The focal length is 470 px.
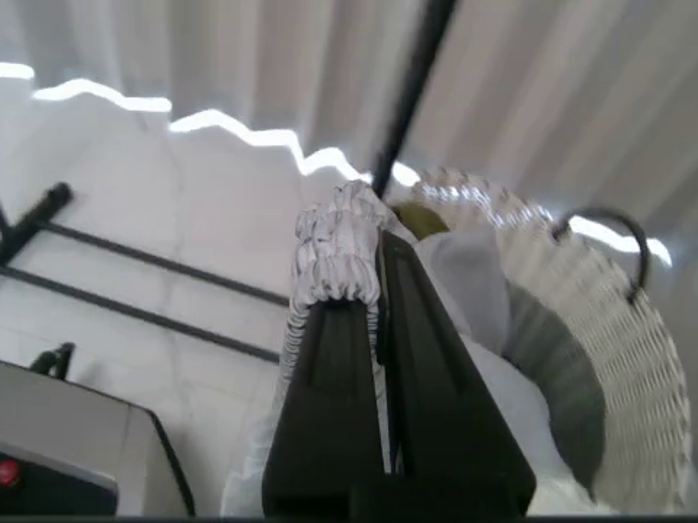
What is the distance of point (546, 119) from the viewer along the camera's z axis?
1249 millimetres

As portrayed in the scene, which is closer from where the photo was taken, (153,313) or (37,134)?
(153,313)

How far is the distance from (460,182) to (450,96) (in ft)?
1.858

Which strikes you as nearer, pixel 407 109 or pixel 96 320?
pixel 407 109

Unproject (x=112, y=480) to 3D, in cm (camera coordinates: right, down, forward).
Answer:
(-27.7, 25.7, 53.7)

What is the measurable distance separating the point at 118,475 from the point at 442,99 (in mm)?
1126

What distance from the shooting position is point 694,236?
139.1 cm

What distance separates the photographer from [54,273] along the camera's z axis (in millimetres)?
1013

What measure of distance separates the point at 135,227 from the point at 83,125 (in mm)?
434

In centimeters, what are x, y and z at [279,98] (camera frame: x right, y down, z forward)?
(-19.9, -47.0, 135.2)

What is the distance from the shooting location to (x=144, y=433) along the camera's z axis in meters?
0.580

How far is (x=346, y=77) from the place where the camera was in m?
1.264

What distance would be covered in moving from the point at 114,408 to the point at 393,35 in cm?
102.3

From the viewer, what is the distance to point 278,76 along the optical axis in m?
1.301

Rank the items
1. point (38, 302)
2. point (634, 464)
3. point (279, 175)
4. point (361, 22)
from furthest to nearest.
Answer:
point (279, 175) > point (361, 22) > point (38, 302) > point (634, 464)

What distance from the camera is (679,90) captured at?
1.130m

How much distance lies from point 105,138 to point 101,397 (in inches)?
38.17

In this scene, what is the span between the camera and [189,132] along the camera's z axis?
140.8cm

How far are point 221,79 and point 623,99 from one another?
1.056 m

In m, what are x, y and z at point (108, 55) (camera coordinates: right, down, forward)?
(-0.709, -0.606, 1.353)

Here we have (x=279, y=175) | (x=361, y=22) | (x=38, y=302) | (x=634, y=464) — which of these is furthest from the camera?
(x=279, y=175)

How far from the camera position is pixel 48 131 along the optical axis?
4.223 feet

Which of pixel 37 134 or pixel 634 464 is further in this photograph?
pixel 37 134
